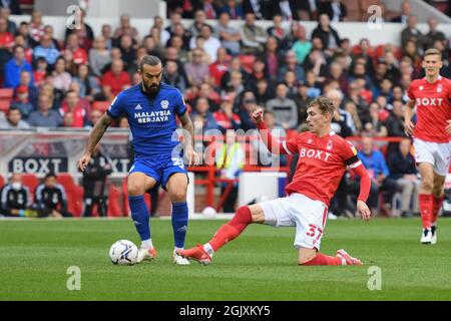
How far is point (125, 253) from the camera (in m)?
12.72
